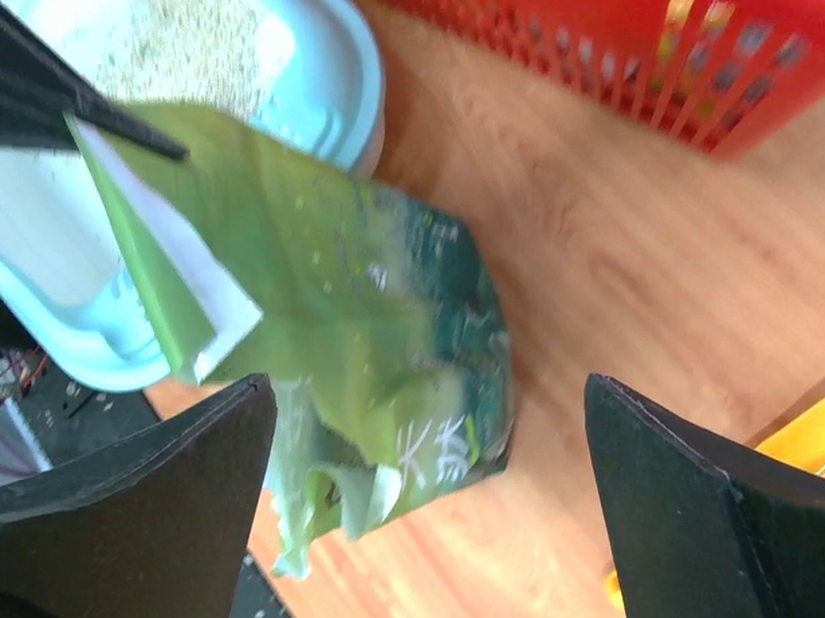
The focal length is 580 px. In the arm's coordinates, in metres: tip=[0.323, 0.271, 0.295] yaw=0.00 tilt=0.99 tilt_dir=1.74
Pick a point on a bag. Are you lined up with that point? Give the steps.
Bag: pixel (362, 295)
Going straight down, the gripper lands at: (506, 380)
Error right in the image ≈ -0.047 m
Error up in the image ≈ 0.038 m
Image right, in the arm's axes = (cos(yaw), sin(yaw)) = (cos(0.00), sin(0.00)) = (1.000, 0.000)
Image up, in the arm's axes = (-sin(yaw), cos(yaw)) = (0.000, 1.000)
Move = error right × image right + error up × image up = -0.047 × (1.000, 0.000) + 0.038 × (0.000, 1.000) = (-0.047, 0.038) m
Goal = tip + move = (0.323, 0.271) + (-0.047, 0.038) = (0.276, 0.309) m
Distance to move = √((-0.047)² + 0.038²) = 0.060 m
Lined up (within 0.02 m)? 0.060 ≥ 0.02, so no
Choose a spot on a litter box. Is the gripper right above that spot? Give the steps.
Litter box: pixel (329, 81)
Going straight down, the gripper lands at: (506, 380)
Error right in the image ≈ -0.101 m
Error up in the image ≈ 0.183 m
Image right, in the arm's axes = (cos(yaw), sin(yaw)) = (cos(0.00), sin(0.00)) = (1.000, 0.000)
Image up, in the arm's axes = (-sin(yaw), cos(yaw)) = (0.000, 1.000)
Move = error right × image right + error up × image up = -0.101 × (1.000, 0.000) + 0.183 × (0.000, 1.000) = (-0.101, 0.183) m
Goal = tip + move = (0.323, 0.271) + (-0.101, 0.183) = (0.222, 0.454) m
Distance to move = √((-0.101)² + 0.183²) = 0.209 m
Lined up (within 0.02 m)? 0.209 ≥ 0.02, so no
